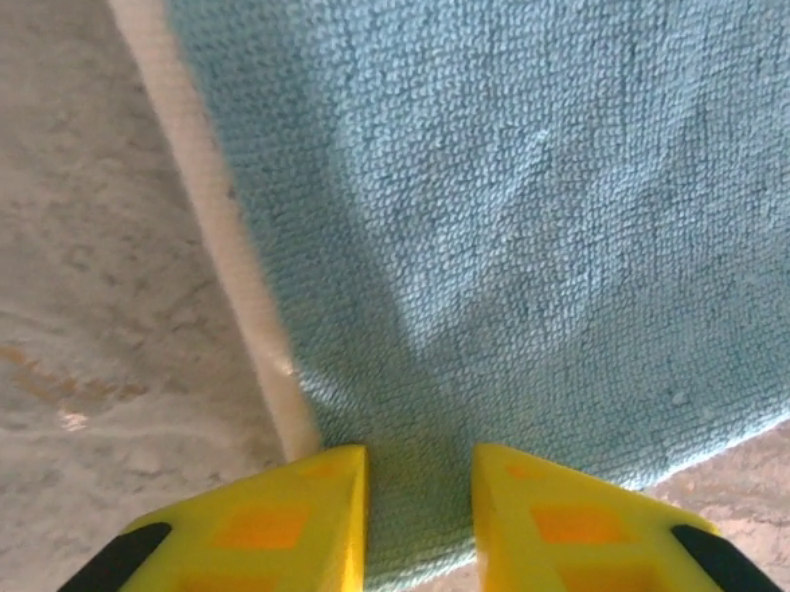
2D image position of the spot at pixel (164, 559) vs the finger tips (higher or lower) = lower
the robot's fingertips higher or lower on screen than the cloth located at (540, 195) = lower
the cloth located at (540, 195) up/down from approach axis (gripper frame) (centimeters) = up: 4.6
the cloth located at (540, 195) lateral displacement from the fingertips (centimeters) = right: 2.0
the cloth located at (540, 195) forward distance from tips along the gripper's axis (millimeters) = 17
